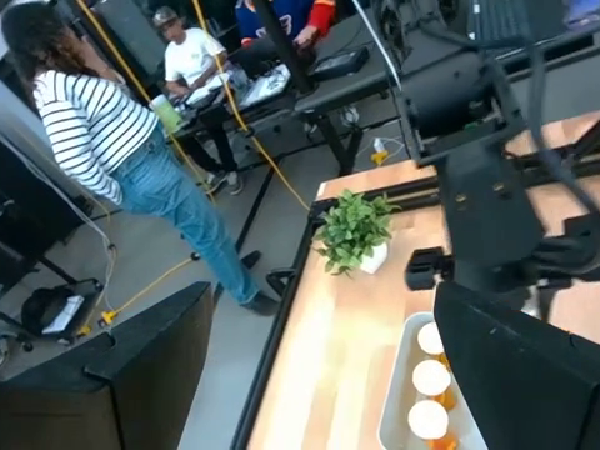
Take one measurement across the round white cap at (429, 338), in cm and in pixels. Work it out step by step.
Actual span ≈ 4.2 cm
Opposite edges: (425, 325), (434, 355)
Apparent span = √((434 − 425)² + (355 − 325)²) = 31 px
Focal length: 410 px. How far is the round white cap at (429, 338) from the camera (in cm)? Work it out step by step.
Depth = focal length × actual span ÷ apparent span = 410 × 4.2 ÷ 31 = 55.5 cm
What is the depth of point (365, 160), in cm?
253.8
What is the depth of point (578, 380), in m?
0.063
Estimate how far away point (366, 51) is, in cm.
113.9
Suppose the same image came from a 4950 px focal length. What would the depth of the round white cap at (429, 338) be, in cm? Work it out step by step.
Depth = focal length × actual span ÷ apparent span = 4950 × 4.2 ÷ 31 = 670.6 cm
